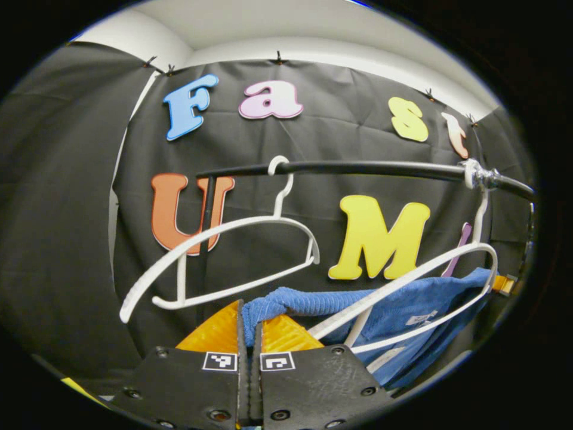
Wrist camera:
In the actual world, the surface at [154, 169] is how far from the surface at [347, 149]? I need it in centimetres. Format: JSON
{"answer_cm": 62.3}

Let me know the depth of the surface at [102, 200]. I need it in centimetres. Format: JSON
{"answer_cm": 40.3}

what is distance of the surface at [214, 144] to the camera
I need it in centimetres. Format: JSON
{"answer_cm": 52.5}

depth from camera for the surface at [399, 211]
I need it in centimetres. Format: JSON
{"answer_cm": 55.1}

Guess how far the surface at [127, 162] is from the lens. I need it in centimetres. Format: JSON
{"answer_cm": 47.8}

